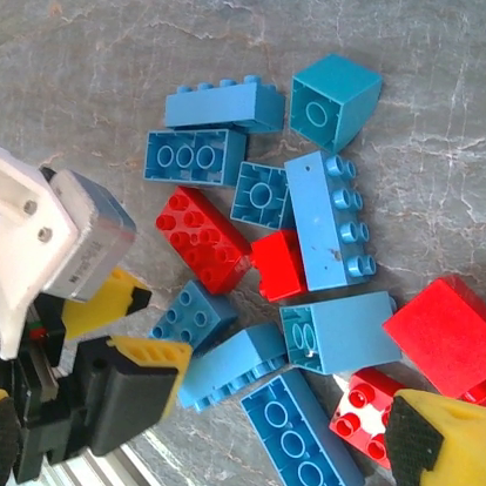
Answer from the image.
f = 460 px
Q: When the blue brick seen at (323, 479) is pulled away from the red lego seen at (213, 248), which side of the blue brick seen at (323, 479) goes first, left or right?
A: Right.
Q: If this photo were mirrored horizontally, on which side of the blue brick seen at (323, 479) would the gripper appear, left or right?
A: Right.
